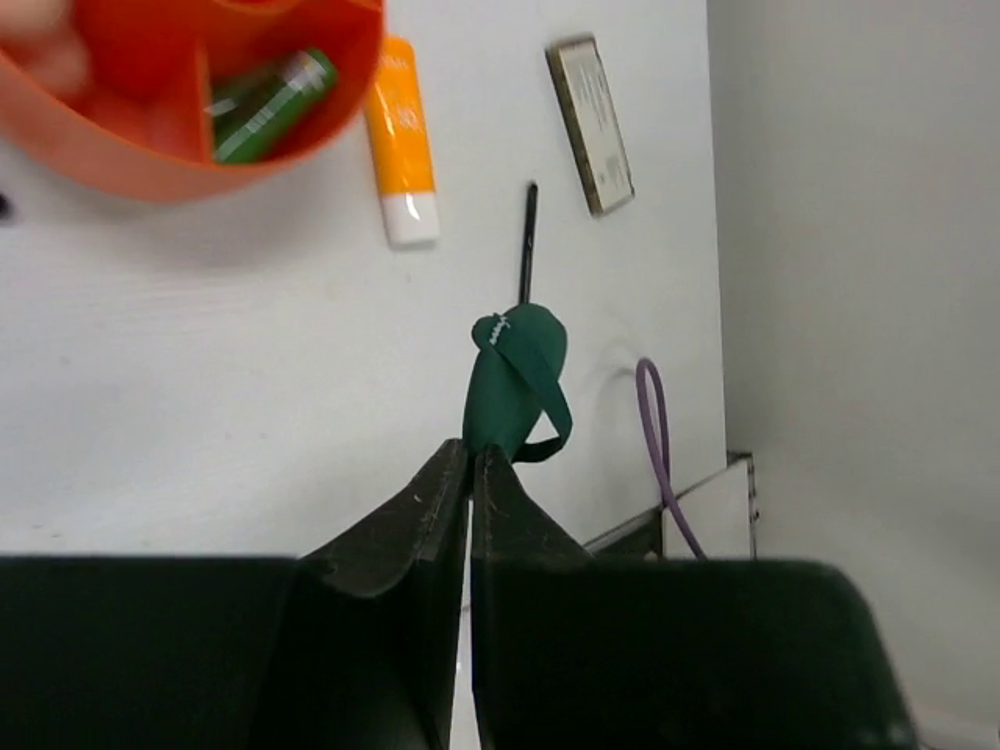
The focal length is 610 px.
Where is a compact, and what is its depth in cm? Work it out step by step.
Pixel: (514, 380)
Opposite edges: (517, 307), (517, 461)
Size in pixels = 461 - 307 = 154 px
Physical size ≈ 4.2 cm
Depth = focal length × physical size / size in pixels = 610 × 4.2 / 154 = 16.6 cm
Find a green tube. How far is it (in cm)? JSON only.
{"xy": [274, 105], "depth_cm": 24.7}
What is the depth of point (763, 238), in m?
0.672
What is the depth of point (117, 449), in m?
0.265
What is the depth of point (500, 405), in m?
0.153
